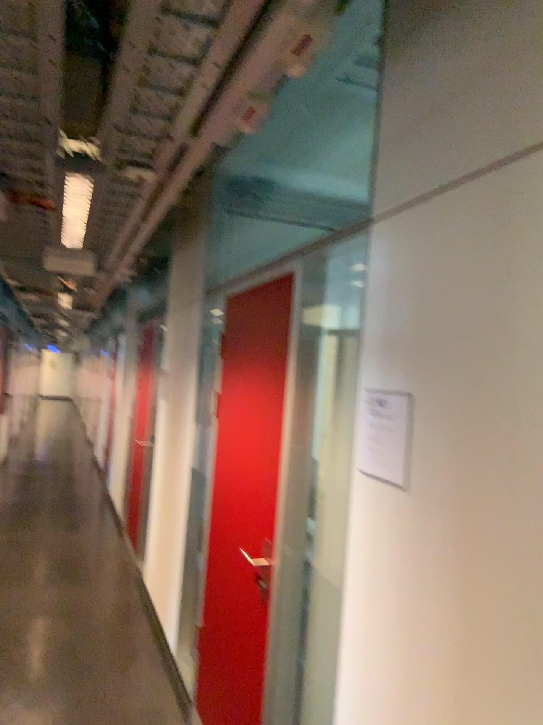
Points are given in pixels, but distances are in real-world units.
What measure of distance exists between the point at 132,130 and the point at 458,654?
1.37 m

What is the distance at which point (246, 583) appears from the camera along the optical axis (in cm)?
250

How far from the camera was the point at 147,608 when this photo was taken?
14.5 feet

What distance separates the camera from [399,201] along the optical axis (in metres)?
1.56

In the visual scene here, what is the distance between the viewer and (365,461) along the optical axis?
5.34 feet

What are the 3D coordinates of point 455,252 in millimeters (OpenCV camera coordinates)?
(391, -216, 1271)

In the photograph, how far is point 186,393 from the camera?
415cm

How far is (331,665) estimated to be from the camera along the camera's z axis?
191 cm

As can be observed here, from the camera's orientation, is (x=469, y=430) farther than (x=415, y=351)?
No

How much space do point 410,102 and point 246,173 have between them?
2256 millimetres

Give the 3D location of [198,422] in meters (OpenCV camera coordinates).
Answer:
(-0.46, 0.43, 3.84)

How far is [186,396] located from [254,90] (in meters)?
3.08

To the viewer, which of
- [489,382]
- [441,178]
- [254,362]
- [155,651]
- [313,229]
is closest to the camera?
[489,382]

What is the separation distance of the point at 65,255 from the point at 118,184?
1229 mm

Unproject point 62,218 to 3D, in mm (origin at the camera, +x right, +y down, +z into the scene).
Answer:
(-722, -473, 2086)

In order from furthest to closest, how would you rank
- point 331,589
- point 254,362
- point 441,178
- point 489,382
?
point 254,362 > point 331,589 > point 441,178 > point 489,382

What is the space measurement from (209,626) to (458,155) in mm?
2641

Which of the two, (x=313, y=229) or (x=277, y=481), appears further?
(x=313, y=229)

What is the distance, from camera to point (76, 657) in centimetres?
357

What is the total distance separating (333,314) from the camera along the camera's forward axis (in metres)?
2.02

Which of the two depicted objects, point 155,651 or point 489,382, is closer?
point 489,382

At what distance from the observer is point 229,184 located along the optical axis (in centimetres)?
366

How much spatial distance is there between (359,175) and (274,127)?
2.64 feet
